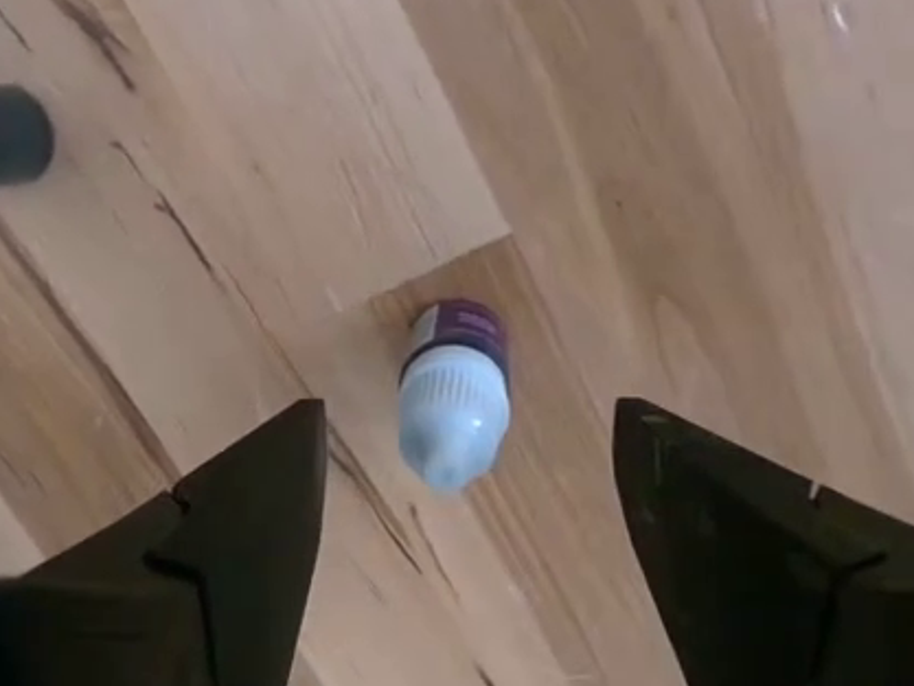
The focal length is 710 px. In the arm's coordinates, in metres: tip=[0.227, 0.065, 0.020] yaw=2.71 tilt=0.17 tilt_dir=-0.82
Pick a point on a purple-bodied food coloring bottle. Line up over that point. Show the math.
Purple-bodied food coloring bottle: at (448, 391)
Going straight down, the gripper lands at: (475, 425)
Offset right in the image ≈ -0.004 m
Offset up in the image ≈ 0.006 m
Image right, in the arm's axes = (cos(yaw), sin(yaw)) = (cos(2.71), sin(2.71)) = (-0.908, 0.418)
Image up, in the arm's axes = (-sin(yaw), cos(yaw)) = (-0.418, -0.908)
Move = offset right × image right + offset up × image up = -0.004 × (-0.908, 0.418) + 0.006 × (-0.418, -0.908) = (0.001, -0.007) m
Goal = tip + move = (0.227, 0.065) + (0.001, -0.007) = (0.228, 0.058) m
Distance to move = √(0.001² + (-0.007)²) = 0.007 m
Already lined up (within 0.02 m)? 0.007 < 0.02, so yes
